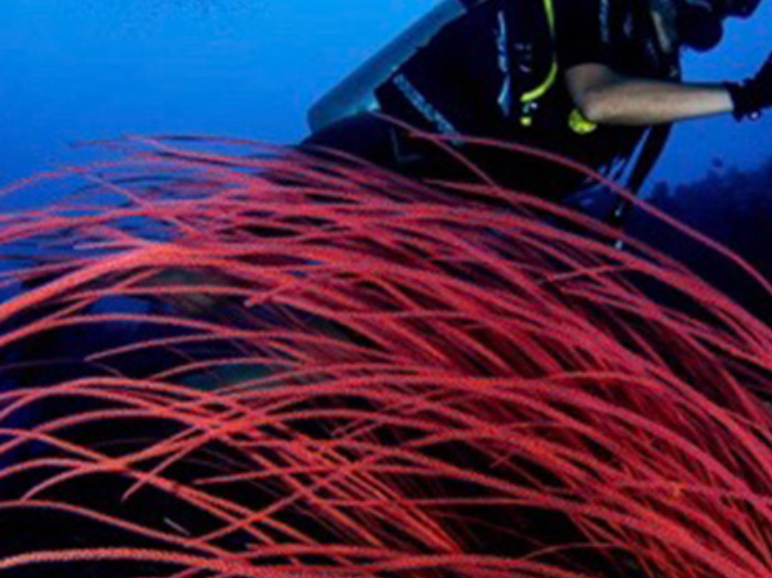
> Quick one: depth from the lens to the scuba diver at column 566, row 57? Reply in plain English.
The z-distance from the camera to the scuba diver at column 566, row 57 is 2.05 m.
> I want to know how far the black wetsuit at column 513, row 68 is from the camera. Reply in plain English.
The depth of the black wetsuit at column 513, row 68 is 2.08 m.
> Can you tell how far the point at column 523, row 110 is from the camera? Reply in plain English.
From the viewpoint of this photo, the point at column 523, row 110 is 2.09 m away.
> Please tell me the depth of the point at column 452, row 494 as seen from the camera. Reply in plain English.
Looking through the camera, the point at column 452, row 494 is about 1.48 m away.
